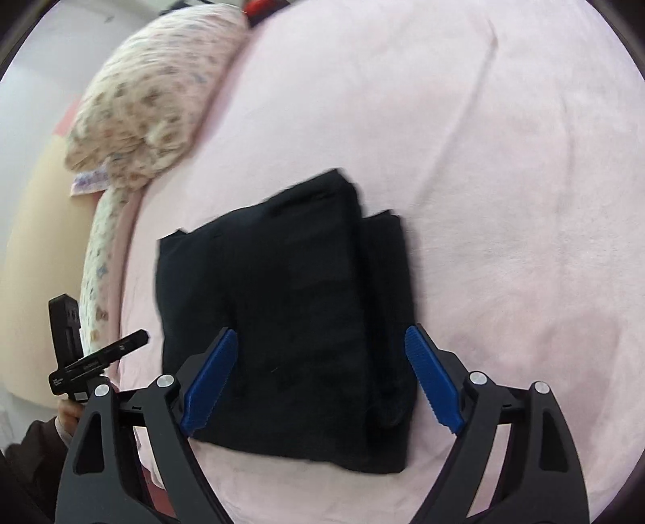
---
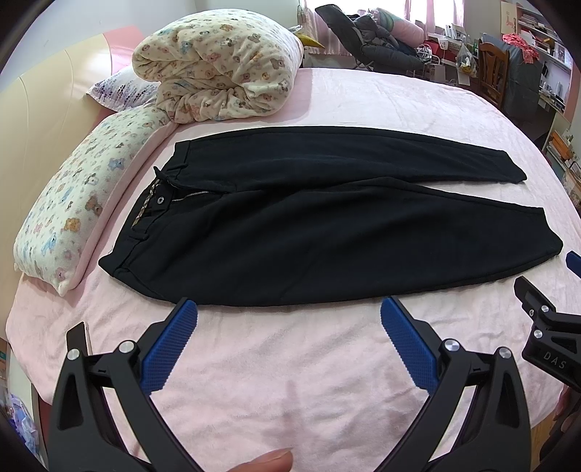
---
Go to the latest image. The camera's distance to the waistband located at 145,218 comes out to thirteen inches.
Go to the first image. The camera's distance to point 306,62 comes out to twelve inches.
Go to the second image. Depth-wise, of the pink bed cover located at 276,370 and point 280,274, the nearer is the pink bed cover located at 276,370.
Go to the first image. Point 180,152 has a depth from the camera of eighteen inches.
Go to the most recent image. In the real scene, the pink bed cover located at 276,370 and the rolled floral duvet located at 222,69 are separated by twenty-six inches, point to point.
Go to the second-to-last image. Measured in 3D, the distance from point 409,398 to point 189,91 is twenty-four inches.
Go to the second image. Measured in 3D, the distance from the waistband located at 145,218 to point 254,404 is thirteen inches.
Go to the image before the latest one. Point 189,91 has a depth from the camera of fifteen inches.
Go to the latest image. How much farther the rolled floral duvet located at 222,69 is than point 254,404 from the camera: ten inches.
